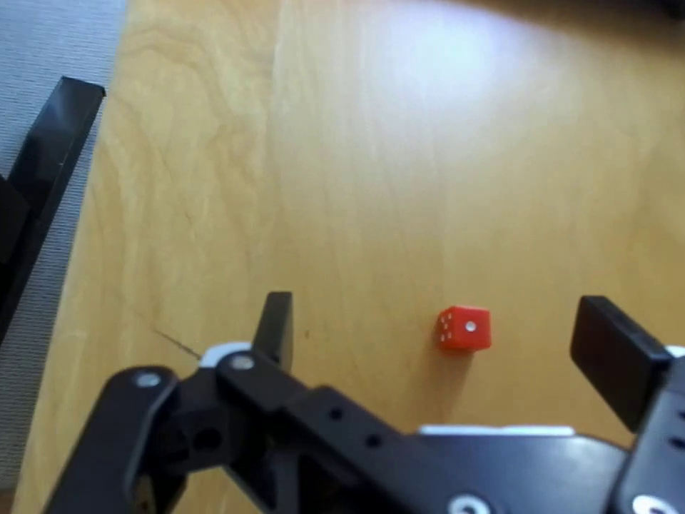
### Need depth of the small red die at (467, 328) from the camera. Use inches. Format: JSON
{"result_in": 7.7}

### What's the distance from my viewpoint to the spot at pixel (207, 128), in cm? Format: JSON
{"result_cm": 21.8}

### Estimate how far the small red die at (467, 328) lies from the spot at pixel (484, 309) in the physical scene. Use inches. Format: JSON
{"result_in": 1.0}

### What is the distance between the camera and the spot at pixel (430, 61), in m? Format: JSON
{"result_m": 0.248}

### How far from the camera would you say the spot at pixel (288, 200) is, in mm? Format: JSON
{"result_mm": 215}

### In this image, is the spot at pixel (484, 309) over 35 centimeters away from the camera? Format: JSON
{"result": false}

